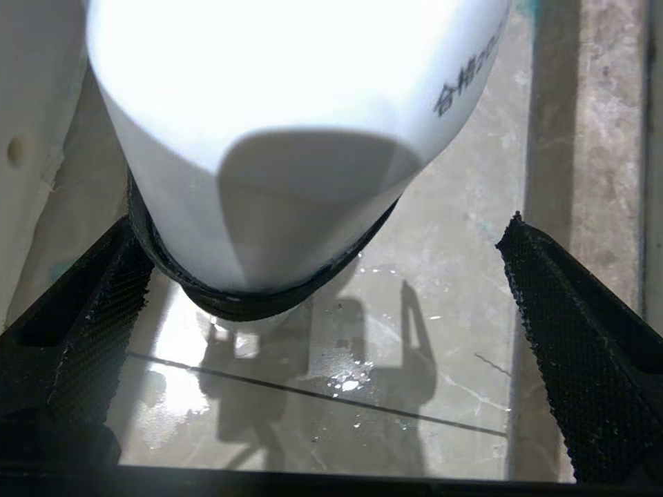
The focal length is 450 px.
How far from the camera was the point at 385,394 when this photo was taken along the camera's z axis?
0.257m

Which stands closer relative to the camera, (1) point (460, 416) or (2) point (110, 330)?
(2) point (110, 330)

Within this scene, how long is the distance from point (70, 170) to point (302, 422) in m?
0.191

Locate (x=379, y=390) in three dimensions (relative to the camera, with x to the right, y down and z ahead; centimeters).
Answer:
(2.6, 8.1, 25.7)

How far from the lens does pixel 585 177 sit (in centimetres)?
28.0

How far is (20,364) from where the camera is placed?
0.069 meters

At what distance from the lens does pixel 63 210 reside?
0.751 feet

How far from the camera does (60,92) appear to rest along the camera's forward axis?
0.228 meters

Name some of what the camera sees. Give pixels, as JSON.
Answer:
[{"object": "small white cleaner bottle", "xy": [289, 124]}]

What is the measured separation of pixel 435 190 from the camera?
0.290 meters

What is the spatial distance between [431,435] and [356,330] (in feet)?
0.242

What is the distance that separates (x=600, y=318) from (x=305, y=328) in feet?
0.580

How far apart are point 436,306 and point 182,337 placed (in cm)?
15.2

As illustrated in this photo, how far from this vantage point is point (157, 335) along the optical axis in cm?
23.2

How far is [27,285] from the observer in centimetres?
21.7

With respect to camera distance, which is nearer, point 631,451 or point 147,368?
point 631,451

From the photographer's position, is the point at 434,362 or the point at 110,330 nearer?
the point at 110,330

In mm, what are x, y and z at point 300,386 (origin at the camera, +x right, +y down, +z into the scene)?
(-18, 77, 246)
